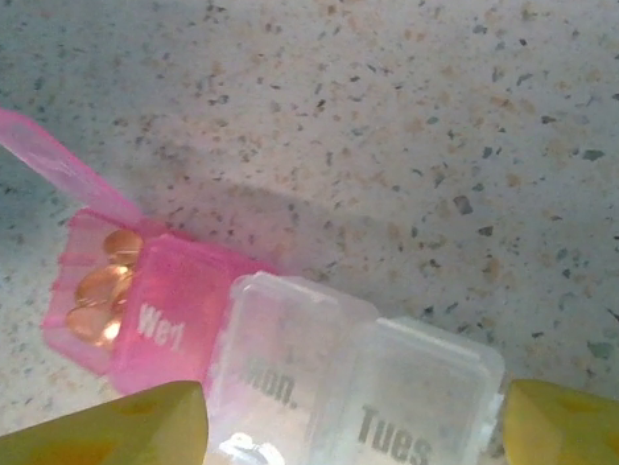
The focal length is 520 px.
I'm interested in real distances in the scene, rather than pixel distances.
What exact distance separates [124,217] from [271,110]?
0.158ft

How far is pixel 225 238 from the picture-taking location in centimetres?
14.4

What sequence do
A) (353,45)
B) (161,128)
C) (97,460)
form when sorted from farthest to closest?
(161,128), (353,45), (97,460)

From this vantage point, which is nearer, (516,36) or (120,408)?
(120,408)

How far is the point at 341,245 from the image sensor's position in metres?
0.127

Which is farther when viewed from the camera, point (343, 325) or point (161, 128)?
point (161, 128)

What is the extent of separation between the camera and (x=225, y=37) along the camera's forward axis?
0.482ft

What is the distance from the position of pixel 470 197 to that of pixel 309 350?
0.158ft

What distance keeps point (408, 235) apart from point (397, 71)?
39mm

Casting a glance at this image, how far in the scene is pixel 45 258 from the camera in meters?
0.178

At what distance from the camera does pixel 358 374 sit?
0.329 ft

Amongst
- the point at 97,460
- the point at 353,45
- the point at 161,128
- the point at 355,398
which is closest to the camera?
the point at 97,460

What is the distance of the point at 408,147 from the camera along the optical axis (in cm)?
12.0

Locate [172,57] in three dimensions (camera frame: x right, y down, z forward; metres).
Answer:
(-0.041, -0.052, 0.156)

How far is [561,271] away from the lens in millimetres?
103

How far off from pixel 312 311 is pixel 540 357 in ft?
0.158

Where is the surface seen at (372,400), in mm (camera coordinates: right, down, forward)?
(12, 32, 98)

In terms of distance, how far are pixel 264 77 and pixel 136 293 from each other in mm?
65

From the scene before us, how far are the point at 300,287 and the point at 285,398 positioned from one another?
0.022 m

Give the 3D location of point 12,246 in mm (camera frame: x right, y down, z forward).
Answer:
(-103, 5, 187)

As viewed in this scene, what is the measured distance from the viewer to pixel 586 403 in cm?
7.7

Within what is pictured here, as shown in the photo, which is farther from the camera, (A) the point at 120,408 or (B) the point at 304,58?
(B) the point at 304,58

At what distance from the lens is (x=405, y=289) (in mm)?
119
